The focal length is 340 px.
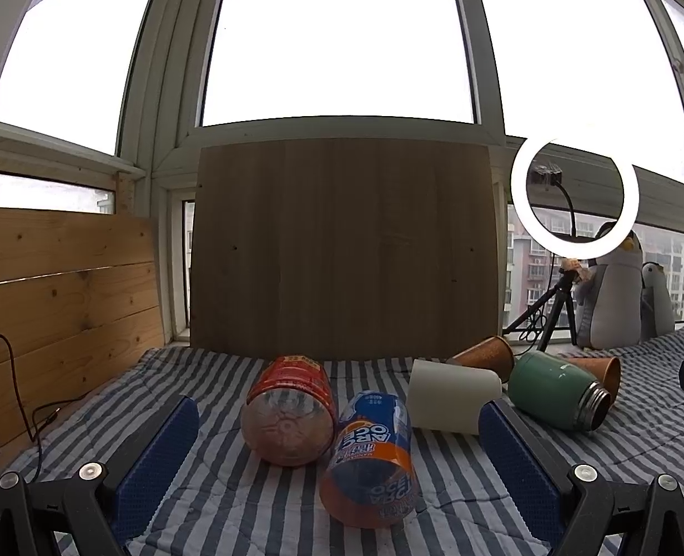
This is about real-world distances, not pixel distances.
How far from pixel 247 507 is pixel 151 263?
55.4cm

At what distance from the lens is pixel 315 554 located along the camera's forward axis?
16.6 cm

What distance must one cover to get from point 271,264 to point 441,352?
1.067 feet

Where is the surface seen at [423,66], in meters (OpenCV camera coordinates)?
(0.174, -0.456, 0.622)

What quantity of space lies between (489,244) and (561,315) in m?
0.26

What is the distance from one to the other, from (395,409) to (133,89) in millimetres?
781

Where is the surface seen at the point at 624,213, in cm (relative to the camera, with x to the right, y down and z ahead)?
(49.6, -12.2, 44.3)

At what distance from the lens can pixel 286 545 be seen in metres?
0.17

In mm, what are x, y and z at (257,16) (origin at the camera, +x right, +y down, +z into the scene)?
(-196, -619, 615)

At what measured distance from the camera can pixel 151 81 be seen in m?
0.58

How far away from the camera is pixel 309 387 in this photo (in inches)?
10.92

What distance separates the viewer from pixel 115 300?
491 mm

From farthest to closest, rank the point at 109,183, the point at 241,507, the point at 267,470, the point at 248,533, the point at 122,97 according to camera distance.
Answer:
the point at 122,97, the point at 109,183, the point at 267,470, the point at 241,507, the point at 248,533

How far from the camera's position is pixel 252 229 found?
0.58m

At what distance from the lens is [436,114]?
63.4cm

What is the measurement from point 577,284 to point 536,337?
0.17 meters

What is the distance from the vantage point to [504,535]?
0.17 meters

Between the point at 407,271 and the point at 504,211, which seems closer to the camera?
the point at 407,271

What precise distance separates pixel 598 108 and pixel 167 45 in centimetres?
106.3

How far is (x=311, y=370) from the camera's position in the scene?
0.32 m

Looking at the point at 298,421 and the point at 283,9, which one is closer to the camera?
the point at 298,421

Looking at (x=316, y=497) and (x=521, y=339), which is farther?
(x=521, y=339)

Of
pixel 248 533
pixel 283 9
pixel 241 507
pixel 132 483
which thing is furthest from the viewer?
pixel 283 9
